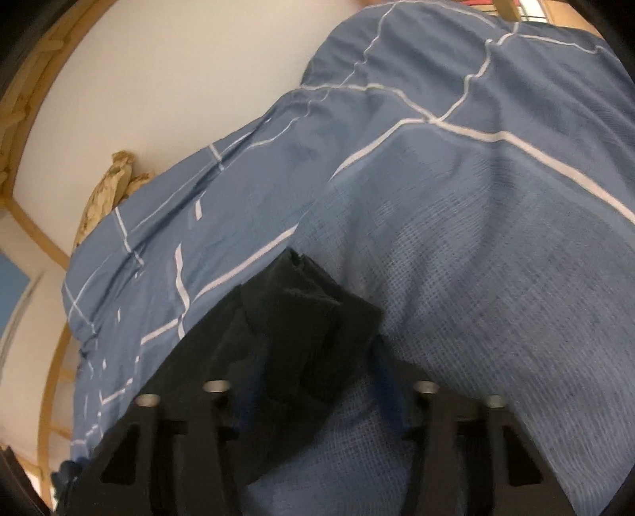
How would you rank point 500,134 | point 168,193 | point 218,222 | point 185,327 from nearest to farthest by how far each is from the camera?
1. point 500,134
2. point 185,327
3. point 218,222
4. point 168,193

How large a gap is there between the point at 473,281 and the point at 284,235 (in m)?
0.155

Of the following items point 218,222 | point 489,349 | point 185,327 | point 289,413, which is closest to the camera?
point 489,349

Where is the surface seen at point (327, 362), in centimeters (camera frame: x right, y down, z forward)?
(0.3, 3.9, 10.2)

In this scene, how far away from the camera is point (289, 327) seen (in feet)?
0.334

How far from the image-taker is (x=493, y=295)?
8.3 centimetres

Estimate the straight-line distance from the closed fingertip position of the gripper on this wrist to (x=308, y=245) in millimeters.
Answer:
74

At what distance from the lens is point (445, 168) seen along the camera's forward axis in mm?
134

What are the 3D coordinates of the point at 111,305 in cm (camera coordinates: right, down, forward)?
(-58.7, 9.3, 49.8)

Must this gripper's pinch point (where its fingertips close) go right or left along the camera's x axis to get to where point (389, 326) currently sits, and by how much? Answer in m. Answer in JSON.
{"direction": "right", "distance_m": 0.030}

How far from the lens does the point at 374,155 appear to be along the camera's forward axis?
17.5 centimetres

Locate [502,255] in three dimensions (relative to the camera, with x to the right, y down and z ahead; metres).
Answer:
(0.081, -0.008, 0.088)

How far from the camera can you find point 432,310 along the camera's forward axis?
9.7cm

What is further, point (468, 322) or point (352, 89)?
point (352, 89)

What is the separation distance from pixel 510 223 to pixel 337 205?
118 millimetres

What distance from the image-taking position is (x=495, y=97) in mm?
134

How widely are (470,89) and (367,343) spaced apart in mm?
265

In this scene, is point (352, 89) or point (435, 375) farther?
point (352, 89)

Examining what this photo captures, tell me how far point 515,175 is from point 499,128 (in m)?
0.059

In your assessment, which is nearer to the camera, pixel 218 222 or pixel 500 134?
pixel 500 134

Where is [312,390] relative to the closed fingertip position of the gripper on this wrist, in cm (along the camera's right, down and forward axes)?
(-0.5, 1.6, -2.8)

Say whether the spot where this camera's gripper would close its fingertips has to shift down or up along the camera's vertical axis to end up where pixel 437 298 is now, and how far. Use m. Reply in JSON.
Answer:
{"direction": "up", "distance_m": 0.025}

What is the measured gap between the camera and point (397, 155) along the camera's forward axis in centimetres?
16.0

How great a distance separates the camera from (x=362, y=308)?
4.20 inches

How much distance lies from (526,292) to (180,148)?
0.980 meters

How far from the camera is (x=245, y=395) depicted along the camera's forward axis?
2.82 inches

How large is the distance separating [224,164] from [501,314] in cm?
64.5
